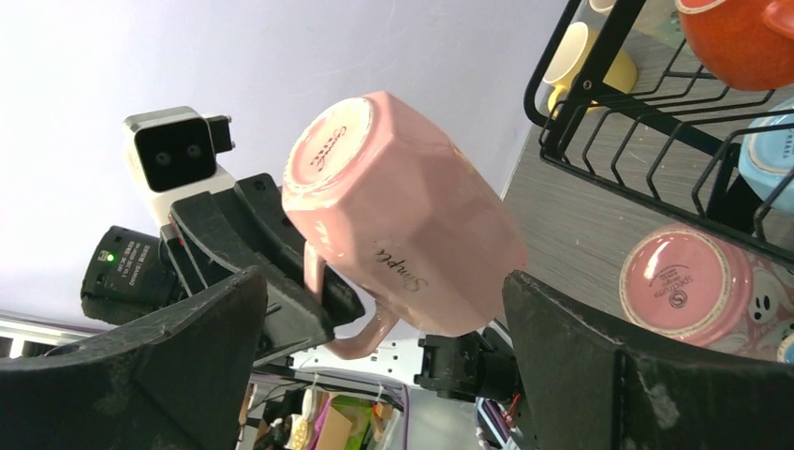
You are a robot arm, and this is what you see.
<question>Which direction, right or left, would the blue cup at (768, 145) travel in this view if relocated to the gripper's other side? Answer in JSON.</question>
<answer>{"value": "left"}</answer>
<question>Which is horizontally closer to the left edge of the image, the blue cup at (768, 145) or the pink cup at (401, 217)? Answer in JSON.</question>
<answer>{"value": "the pink cup"}</answer>
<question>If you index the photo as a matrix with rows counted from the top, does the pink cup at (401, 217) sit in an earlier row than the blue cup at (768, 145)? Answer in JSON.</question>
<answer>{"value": "no"}</answer>
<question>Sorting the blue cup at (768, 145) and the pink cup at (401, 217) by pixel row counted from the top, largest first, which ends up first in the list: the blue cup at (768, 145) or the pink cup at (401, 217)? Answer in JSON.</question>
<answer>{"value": "the pink cup"}</answer>
